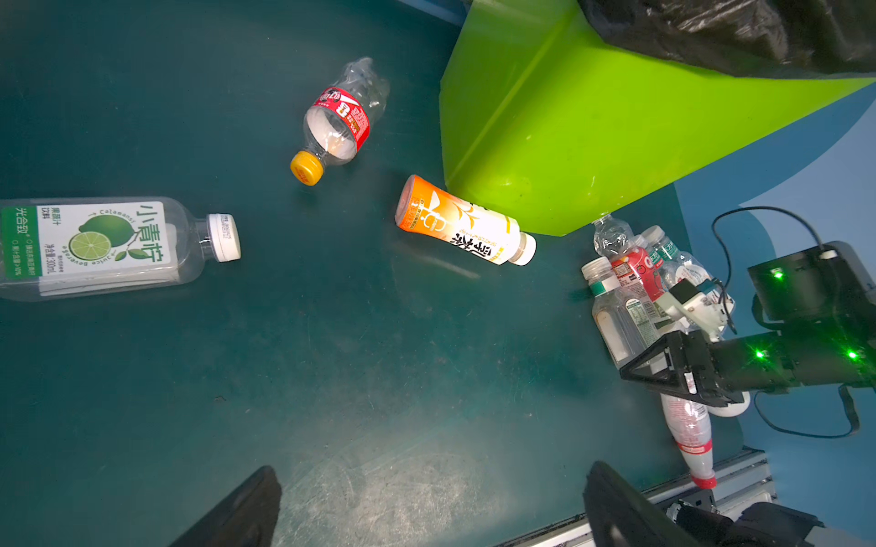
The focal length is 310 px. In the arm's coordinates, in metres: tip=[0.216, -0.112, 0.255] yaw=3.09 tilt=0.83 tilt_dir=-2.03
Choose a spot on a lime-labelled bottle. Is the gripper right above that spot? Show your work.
Lime-labelled bottle: pixel (83, 245)
Where the gripper would land: (333, 417)
Offset right in the picture ≈ -0.196 m
Offset up in the picture ≈ 0.124 m
Picture right, in the arm's axes = (cos(yaw), sin(yaw)) = (cos(3.09), sin(3.09)) = (-0.999, 0.052)
Picture up, in the arm's axes = (-sin(yaw), cos(yaw)) = (-0.052, -0.999)
Move = offset right × picture right + offset up × picture up = -0.196 × (-0.999, 0.052) + 0.124 × (-0.052, -0.999) = (0.189, -0.134) m
Target = tip + move = (0.216, -0.112) + (0.189, -0.134) = (0.405, -0.246) m
Length of the move = √(0.189² + (-0.134)²) = 0.232 m
Lined up (within 0.02 m)? 0.232 ≥ 0.02, so no
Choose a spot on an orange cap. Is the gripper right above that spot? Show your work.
Orange cap: pixel (305, 166)
Where the gripper would land: (333, 417)
Offset right in the picture ≈ -0.050 m
Offset up in the picture ≈ 0.228 m
Picture right, in the arm's axes = (cos(yaw), sin(yaw)) = (cos(3.09), sin(3.09)) = (-0.999, 0.052)
Picture up, in the arm's axes = (-sin(yaw), cos(yaw)) = (-0.052, -0.999)
Move = offset right × picture right + offset up × picture up = -0.050 × (-0.999, 0.052) + 0.228 × (-0.052, -0.999) = (0.038, -0.230) m
Target = tip + move = (0.216, -0.112) + (0.038, -0.230) = (0.254, -0.342) m
Length of the move = √(0.038² + (-0.230)²) = 0.233 m
Lined up (within 0.02 m)? 0.233 ≥ 0.02, so no
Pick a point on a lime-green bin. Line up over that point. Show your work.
Lime-green bin: pixel (576, 122)
Where the gripper would land: (333, 417)
Offset right in the picture ≈ 0.172 m
Offset up in the picture ≈ 0.241 m
Picture right, in the arm's axes = (cos(yaw), sin(yaw)) = (cos(3.09), sin(3.09)) = (-0.999, 0.052)
Picture up, in the arm's axes = (-sin(yaw), cos(yaw)) = (-0.052, -0.999)
Move = offset right × picture right + offset up × picture up = 0.172 × (-0.999, 0.052) + 0.241 × (-0.052, -0.999) = (-0.184, -0.232) m
Target = tip + move = (0.216, -0.112) + (-0.184, -0.232) = (0.032, -0.344) m
Length of the move = √((-0.184)² + (-0.232)²) = 0.296 m
Lined up before the move (within 0.02 m)? 0.296 ≥ 0.02, so no
